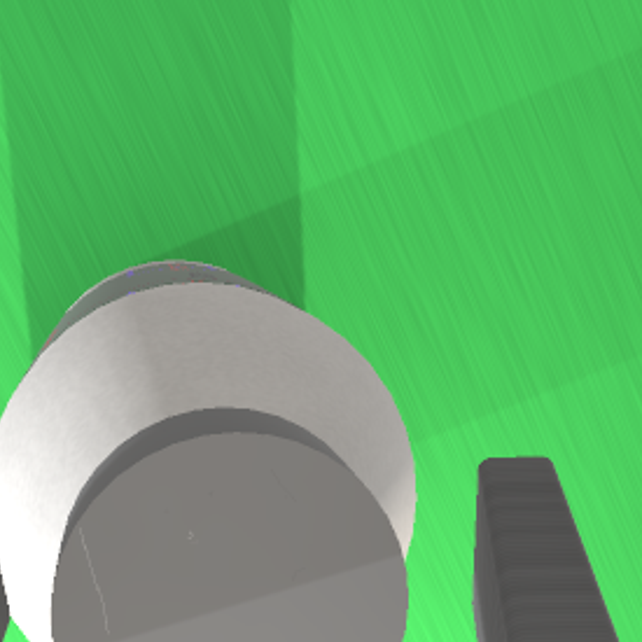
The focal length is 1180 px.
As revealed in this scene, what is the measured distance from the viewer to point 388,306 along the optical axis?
22.2cm

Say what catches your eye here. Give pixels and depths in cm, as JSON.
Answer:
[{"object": "bottle", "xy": [204, 521], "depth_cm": 9.8}]

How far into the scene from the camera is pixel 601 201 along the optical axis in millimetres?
227

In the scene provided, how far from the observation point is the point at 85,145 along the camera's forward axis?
21.1 cm

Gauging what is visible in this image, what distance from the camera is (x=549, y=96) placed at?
0.223 metres

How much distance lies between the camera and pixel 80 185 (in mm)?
211

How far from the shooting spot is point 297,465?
0.099m

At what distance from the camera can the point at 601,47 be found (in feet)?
0.736

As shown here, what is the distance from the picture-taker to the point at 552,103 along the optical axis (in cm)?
22.4
